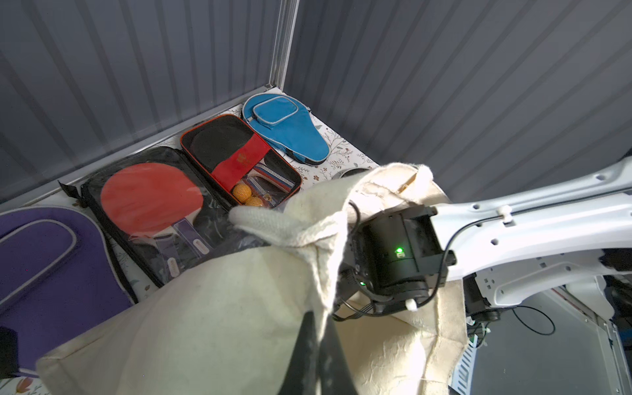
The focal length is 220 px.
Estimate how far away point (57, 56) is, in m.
0.329
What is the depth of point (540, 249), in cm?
20.2
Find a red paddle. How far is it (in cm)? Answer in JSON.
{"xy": [152, 200], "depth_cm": 41.6}
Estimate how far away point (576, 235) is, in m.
0.194
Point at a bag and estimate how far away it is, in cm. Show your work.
Pixel: (275, 114)
Opposite edges: (251, 97), (328, 156)
Size in pixels = sqrt((328 - 251)^2 + (156 - 97)^2) = 97 px
Actual size ≈ 28.5 cm
Distance from the camera = focal length * actual size / size in pixels = 220 * 28.5 / 97 = 64.6 cm
